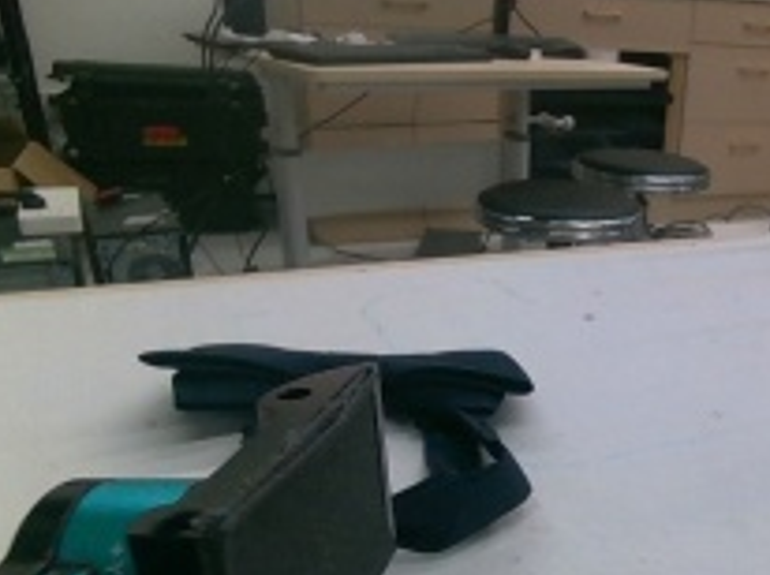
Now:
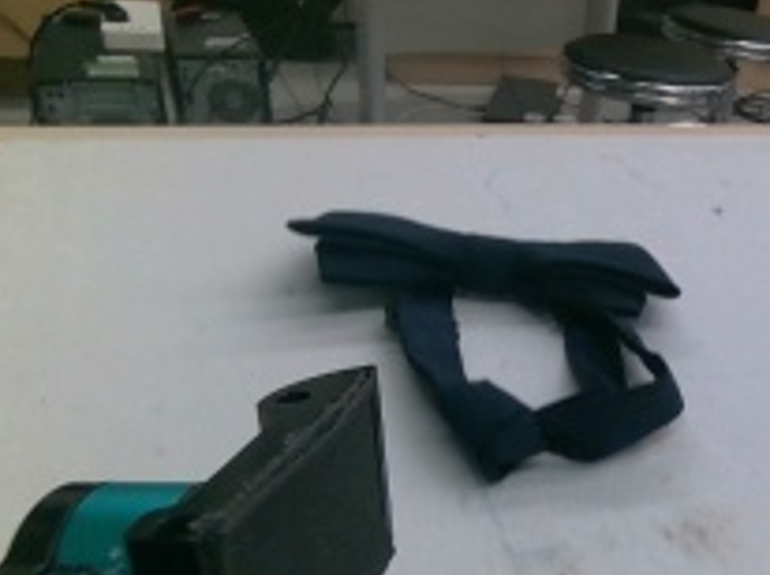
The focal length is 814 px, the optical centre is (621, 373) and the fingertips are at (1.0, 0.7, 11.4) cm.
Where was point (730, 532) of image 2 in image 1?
out of view
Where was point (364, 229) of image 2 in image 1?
[220, 356]
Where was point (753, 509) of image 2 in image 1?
out of view
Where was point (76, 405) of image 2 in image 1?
out of view
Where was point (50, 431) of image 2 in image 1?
out of view
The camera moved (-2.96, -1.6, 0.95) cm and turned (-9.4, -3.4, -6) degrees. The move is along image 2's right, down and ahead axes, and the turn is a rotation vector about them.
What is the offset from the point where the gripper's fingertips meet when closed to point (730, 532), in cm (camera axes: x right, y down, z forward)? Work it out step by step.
Same point in image 1: out of view, so can't triangulate
Estimated depth ~ 19.7 cm
Right of the camera = (x - centre x) * depth / focal length = (730 - 621) * 19.7 / 814 = 2.6 cm
Down from the camera = (y - centre y) * depth / focal length = (532 - 373) * 19.7 / 814 = 3.8 cm
From the fingertips = (right, down, depth) - fingertips = (2.6, 3.8, 19.7) - (1.0, 0.7, 11.4) = (1.6, 3.1, 8.3) cm
Would the fingertips close on that exact spot? no
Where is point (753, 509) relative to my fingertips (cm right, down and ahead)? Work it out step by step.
Same point in image 1: out of view, so can't triangulate
Estimated depth ~ 20.4 cm
Right of the camera = (x - centre x) * depth / focal length = (753 - 621) * 20.4 / 814 = 3.3 cm
Down from the camera = (y - centre y) * depth / focal length = (509 - 373) * 20.4 / 814 = 3.4 cm
From the fingertips = (right, down, depth) - fingertips = (3.3, 3.4, 20.4) - (1.0, 0.7, 11.4) = (2.3, 2.7, 9.0) cm
Would the fingertips close on that exact spot? no
